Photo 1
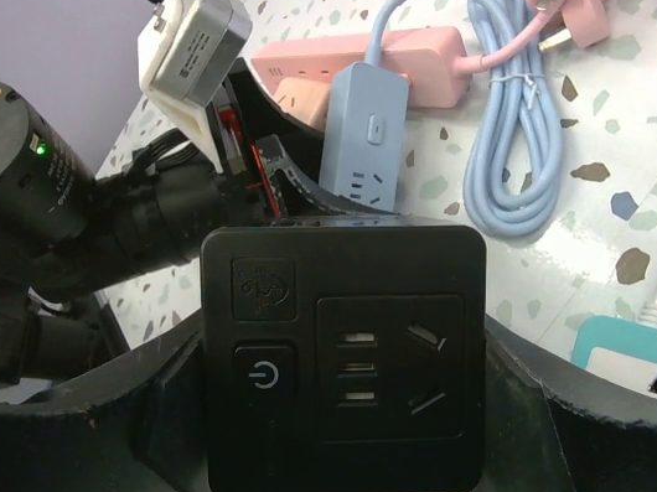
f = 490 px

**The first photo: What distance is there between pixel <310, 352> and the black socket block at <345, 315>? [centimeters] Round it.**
1 centimeter.

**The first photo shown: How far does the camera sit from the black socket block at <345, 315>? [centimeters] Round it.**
10 centimeters.

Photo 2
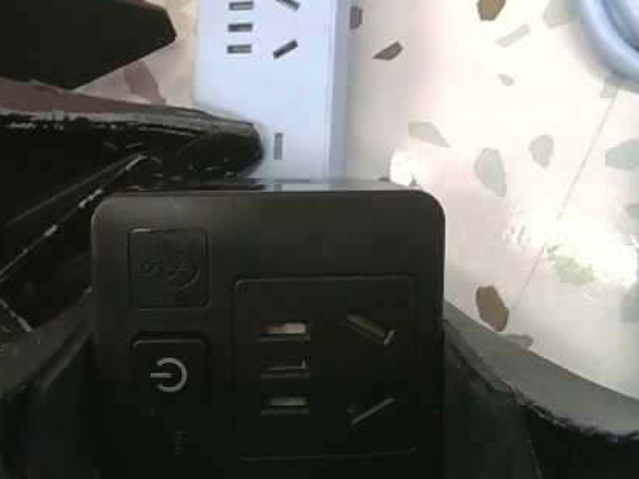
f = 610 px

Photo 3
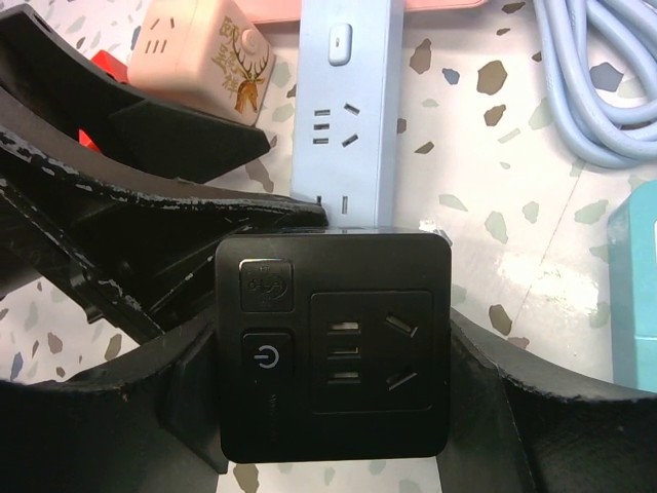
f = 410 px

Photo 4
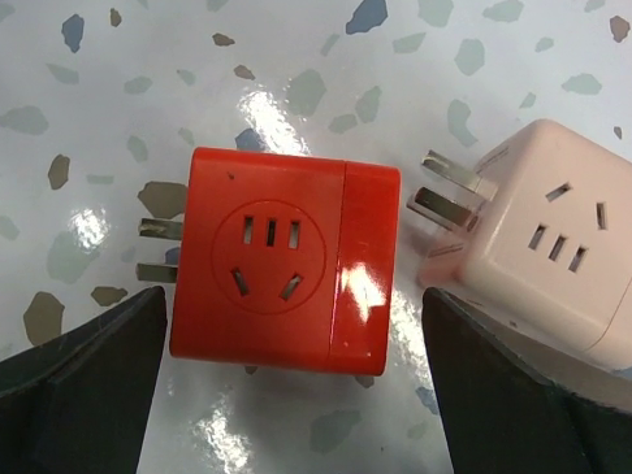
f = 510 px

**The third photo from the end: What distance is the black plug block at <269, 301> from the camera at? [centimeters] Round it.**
10 centimeters.

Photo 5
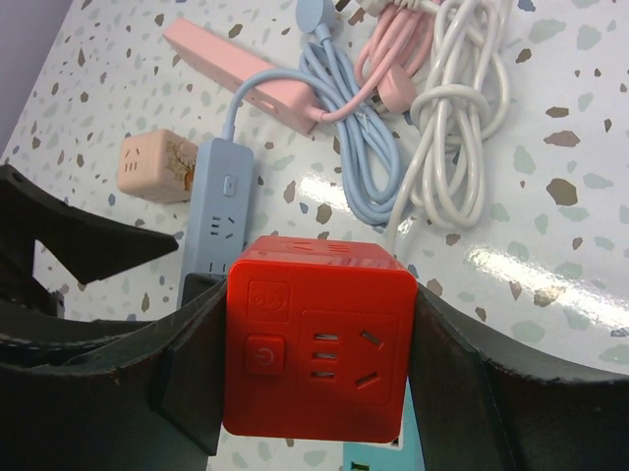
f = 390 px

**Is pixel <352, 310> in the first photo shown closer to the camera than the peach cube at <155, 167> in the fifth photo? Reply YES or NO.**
YES.

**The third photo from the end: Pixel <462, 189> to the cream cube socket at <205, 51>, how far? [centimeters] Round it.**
15 centimeters.

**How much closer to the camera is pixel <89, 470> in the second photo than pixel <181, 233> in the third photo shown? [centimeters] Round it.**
4 centimeters.

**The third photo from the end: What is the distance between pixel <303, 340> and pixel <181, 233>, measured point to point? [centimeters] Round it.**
7 centimeters.

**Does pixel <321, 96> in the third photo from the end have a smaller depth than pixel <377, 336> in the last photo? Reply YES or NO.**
NO.

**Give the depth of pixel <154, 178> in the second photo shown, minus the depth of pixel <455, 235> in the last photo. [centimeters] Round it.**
-13 centimeters.

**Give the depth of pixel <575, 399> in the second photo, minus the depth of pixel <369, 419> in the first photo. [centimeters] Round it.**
-2 centimeters.

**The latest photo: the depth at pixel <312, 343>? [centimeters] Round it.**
12 centimeters.

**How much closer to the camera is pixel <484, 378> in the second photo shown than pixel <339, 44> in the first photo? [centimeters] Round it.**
26 centimeters.

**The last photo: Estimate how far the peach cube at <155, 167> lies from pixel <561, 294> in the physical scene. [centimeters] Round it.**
34 centimeters.

